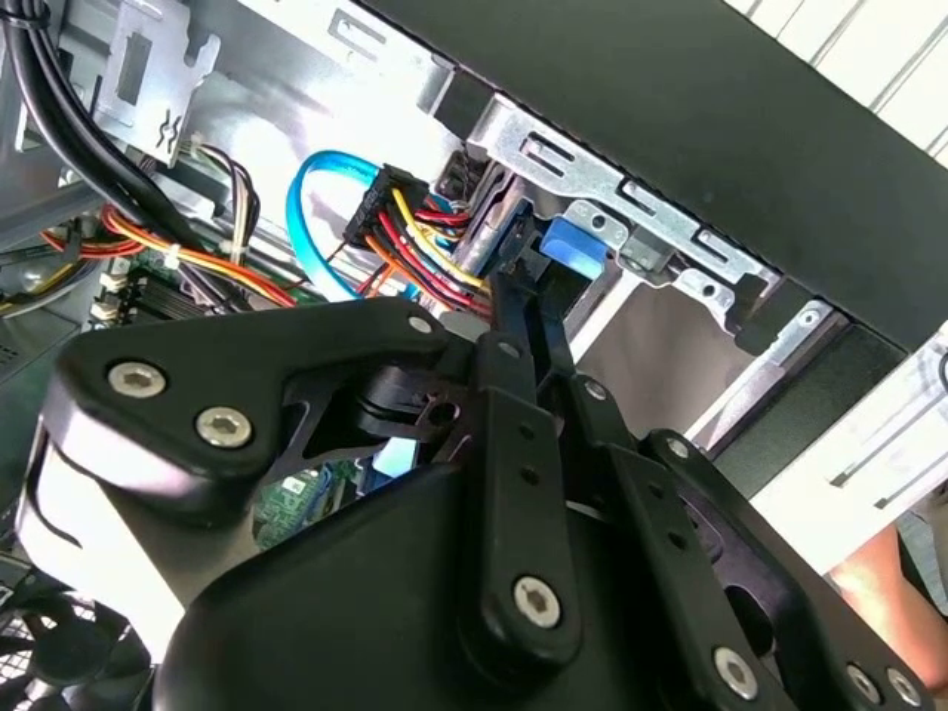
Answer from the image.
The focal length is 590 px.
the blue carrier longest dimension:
0.017 meters
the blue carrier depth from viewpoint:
0.149 meters
